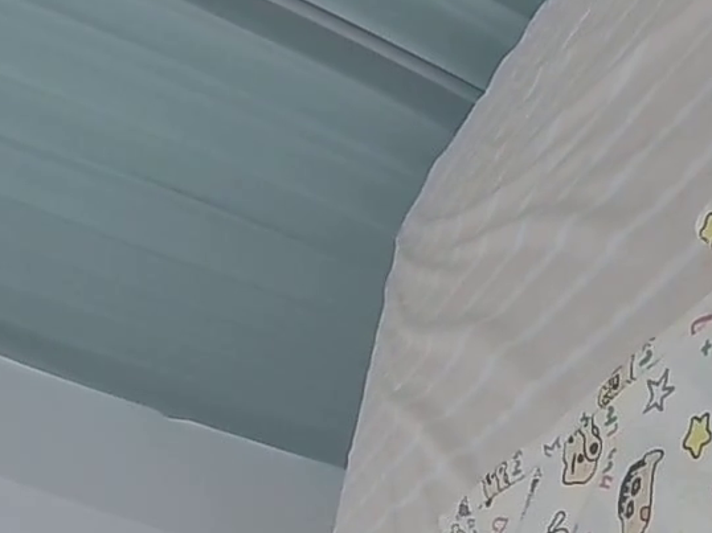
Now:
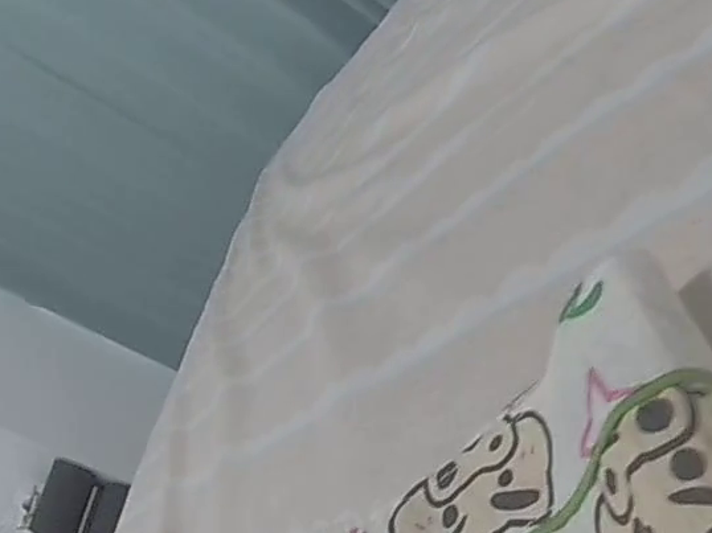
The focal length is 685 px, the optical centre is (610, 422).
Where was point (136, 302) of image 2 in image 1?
[286, 404]
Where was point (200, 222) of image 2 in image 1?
[329, 310]
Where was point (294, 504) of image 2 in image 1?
[613, 297]
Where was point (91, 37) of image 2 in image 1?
[218, 158]
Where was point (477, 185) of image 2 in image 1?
[687, 98]
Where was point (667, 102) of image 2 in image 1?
out of view
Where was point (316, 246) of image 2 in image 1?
[533, 211]
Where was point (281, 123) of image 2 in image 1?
[395, 206]
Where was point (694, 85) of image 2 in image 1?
out of view
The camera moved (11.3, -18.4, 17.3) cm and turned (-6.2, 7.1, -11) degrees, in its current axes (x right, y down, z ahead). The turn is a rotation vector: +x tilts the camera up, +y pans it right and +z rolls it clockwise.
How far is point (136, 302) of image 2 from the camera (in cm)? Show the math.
Match in image 1: (286, 404)
Lens distortion: too large to triangulate
Depth by eye ≈ 187.9 cm
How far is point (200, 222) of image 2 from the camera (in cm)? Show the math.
Match in image 1: (329, 310)
Lens distortion: too large to triangulate
Depth by eye ≈ 161.7 cm
